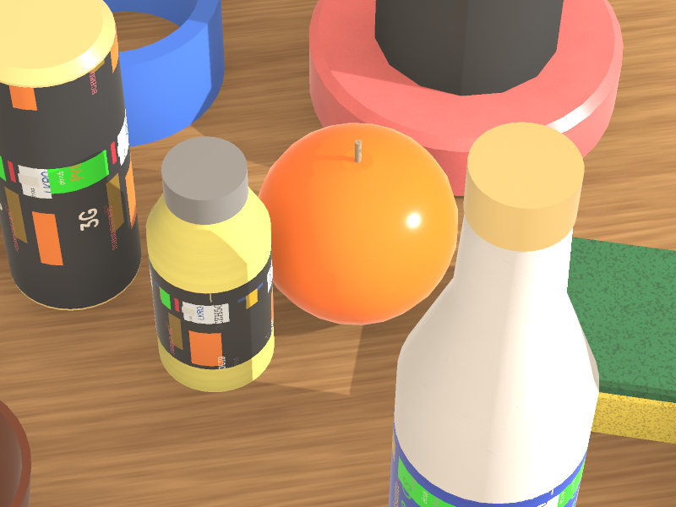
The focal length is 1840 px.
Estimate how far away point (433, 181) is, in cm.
69.4
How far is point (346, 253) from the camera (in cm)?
67.8
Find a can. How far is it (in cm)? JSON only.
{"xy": [65, 155], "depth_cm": 65.9}
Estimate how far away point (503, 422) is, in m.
0.519
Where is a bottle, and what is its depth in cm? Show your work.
Position in the image: (210, 268)
Endpoints: (150, 266), (271, 261)
Size in the image = √((271 - 150)² + (266 - 261)²) = 121 px
Real size ≈ 4.4 cm
Distance from the camera = focal length · real size / size in the image = 1840 · 4.4 / 121 = 66.9 cm
